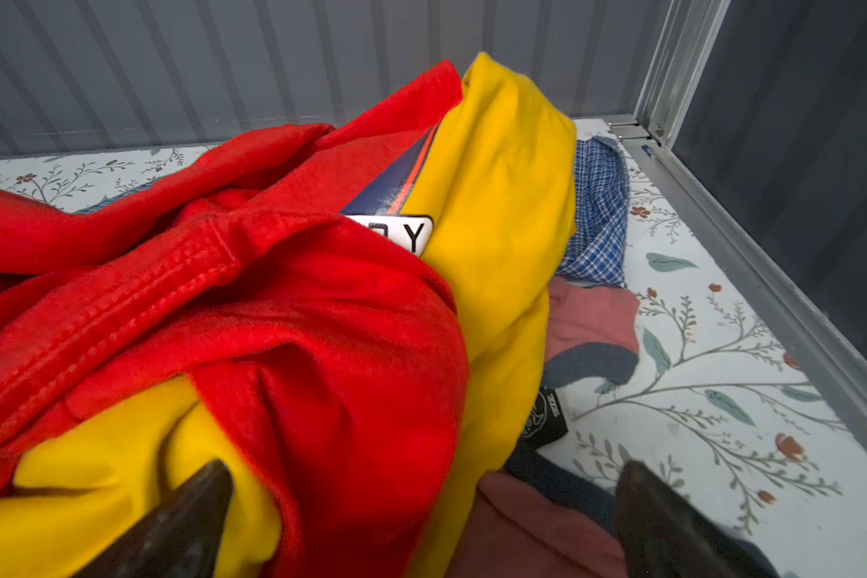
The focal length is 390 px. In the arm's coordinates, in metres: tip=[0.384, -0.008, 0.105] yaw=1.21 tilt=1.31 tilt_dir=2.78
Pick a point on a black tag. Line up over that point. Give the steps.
Black tag: pixel (546, 425)
Going straight down, the gripper lands at: (423, 506)
Error right in the picture: about 0.060 m
Error up in the picture: about 0.054 m
Picture right, in the arm's axes = (cos(yaw), sin(yaw)) = (cos(1.21), sin(1.21)) = (0.353, 0.936)
Picture up, in the arm's axes = (-sin(yaw), cos(yaw)) = (-0.936, 0.353)
Move = error right * picture right + error up * picture up = 0.060 * (0.353, 0.936) + 0.054 * (-0.936, 0.353) = (-0.029, 0.075) m
Goal = tip + move = (0.384, -0.008) + (-0.029, 0.075) = (0.355, 0.067) m
Length of the move = sqrt((-0.029)^2 + 0.075^2) = 0.080 m
Lined up before moving (within 0.02 m)? 0.080 >= 0.02, so no
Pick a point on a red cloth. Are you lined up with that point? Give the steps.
Red cloth: pixel (260, 297)
Going straight down, the gripper lands at: (423, 506)
Error right in the picture: about -0.052 m
Error up in the picture: about 0.049 m
Picture right, in the arm's axes = (cos(yaw), sin(yaw)) = (cos(1.21), sin(1.21)) = (0.353, 0.936)
Picture up, in the arm's axes = (-sin(yaw), cos(yaw)) = (-0.936, 0.353)
Move = error right * picture right + error up * picture up = -0.052 * (0.353, 0.936) + 0.049 * (-0.936, 0.353) = (-0.064, -0.031) m
Goal = tip + move = (0.384, -0.008) + (-0.064, -0.031) = (0.320, -0.039) m
Length of the move = sqrt((-0.064)^2 + (-0.031)^2) = 0.071 m
Lined up (within 0.02 m)? 0.071 >= 0.02, so no
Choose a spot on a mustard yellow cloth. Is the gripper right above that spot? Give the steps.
Mustard yellow cloth: pixel (493, 189)
Going straight down, the gripper lands at: (423, 506)
Error right in the picture: about 0.031 m
Error up in the picture: about 0.104 m
Picture right, in the arm's axes = (cos(yaw), sin(yaw)) = (cos(1.21), sin(1.21)) = (0.353, 0.936)
Picture up, in the arm's axes = (-sin(yaw), cos(yaw)) = (-0.936, 0.353)
Move = error right * picture right + error up * picture up = 0.031 * (0.353, 0.936) + 0.104 * (-0.936, 0.353) = (-0.086, 0.066) m
Goal = tip + move = (0.384, -0.008) + (-0.086, 0.066) = (0.298, 0.058) m
Length of the move = sqrt((-0.086)^2 + 0.066^2) = 0.108 m
Lined up (within 0.02 m)? 0.108 >= 0.02, so no
